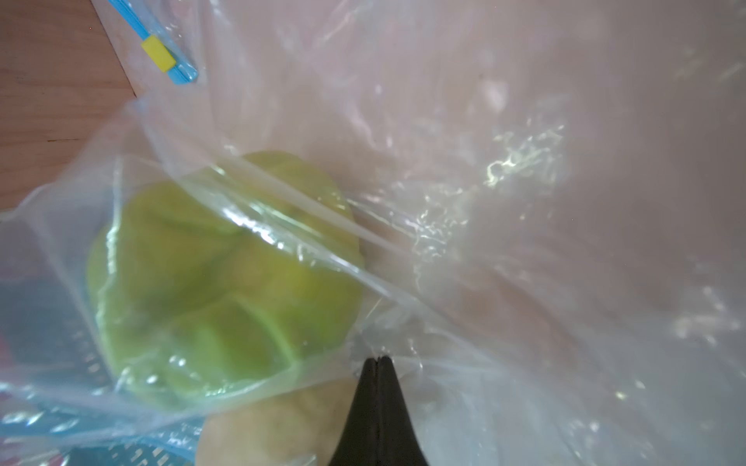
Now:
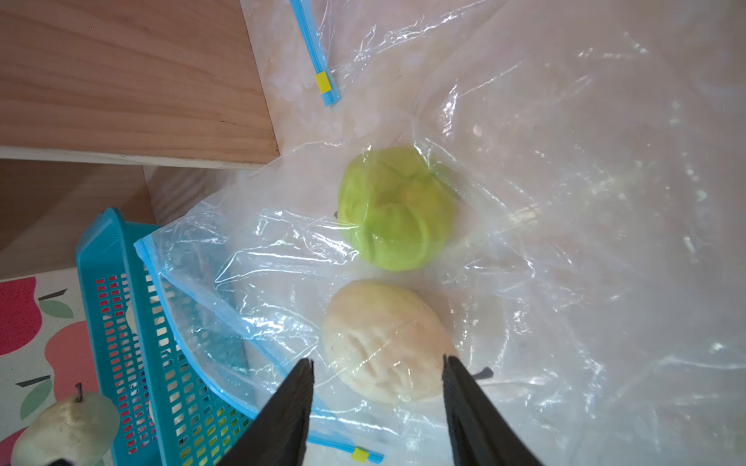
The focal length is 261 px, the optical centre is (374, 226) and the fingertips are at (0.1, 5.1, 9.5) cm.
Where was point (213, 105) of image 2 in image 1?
[31, 119]
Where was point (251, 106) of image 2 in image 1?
[109, 107]
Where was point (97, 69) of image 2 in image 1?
out of view
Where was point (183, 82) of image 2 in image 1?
out of view
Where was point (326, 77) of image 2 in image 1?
[162, 47]
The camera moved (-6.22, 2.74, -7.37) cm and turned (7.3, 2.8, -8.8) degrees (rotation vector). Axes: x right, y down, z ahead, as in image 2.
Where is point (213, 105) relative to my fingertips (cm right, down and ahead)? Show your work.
In image 1: (31, 119)
Lens distortion: small
With the camera's turn undone = (31, 119) rotated by (-7.3, -2.8, 8.8) degrees = (34, 99)
Disparity in x = 34 − 213 = -179 px
Pixels from centre = 34 − 374 = -340 px
Depth = (focal length × move right − pixels from centre × move ahead) / disparity = (261 × (-6.22) − (-340) × (-7.37)) / (-179) = (-1623.42 − 2505.8) / (-179) = -4129.22 / (-179) = 23.1 cm
Right of the camera ≈ -14.3 cm
Down from the camera ≈ -10.0 cm
Offset = (right, down, depth) − fingertips = (-14.3, -10.0, 23.1) − (0.1, 5.1, 9.5) = (-14.4, -15.1, 13.6) cm
If I closed now, would that point be between the fingertips? no
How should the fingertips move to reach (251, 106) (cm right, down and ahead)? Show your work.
In image 1: (109, 107)
Lens distortion: small
With the camera's turn undone = (109, 107) rotated by (-7.3, -2.8, 8.8) degrees = (118, 102)
Disparity in x = 118 − 251 = -133 px
Pixels from centre = 118 − 374 = -256 px
Depth = (focal length × move right − pixels from centre × move ahead) / disparity = (261 × (-6.22) − (-256) × (-7.37)) / (-133) = (-1623.42 − 1886.72) / (-133) = -3510.14 / (-133) = 26.4 cm
Right of the camera ≈ -12.4 cm
Down from the camera ≈ -11.3 cm
Offset = (right, down, depth) − fingertips = (-12.4, -11.3, 26.4) − (0.1, 5.1, 9.5) = (-12.5, -16.4, 16.9) cm
If I closed now, would that point be between the fingertips? no
